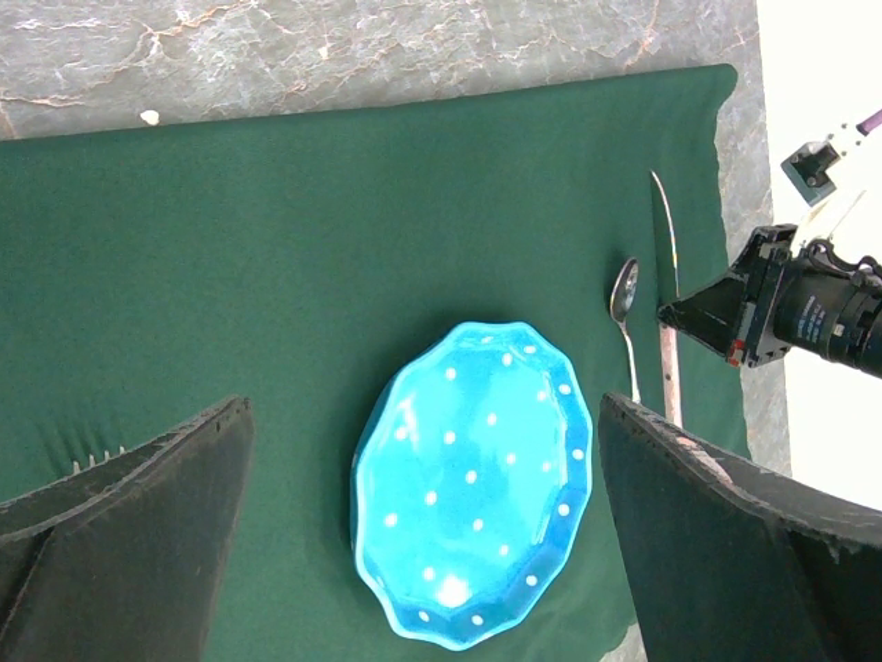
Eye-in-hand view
**If the spoon at pixel (626,279) slid sideways at a constant speed, which way, right or left, would get it out of the photo later?**
left

**If this photo were mirrored left to right, would the spoon at pixel (626,279) end up on the left half?**
yes

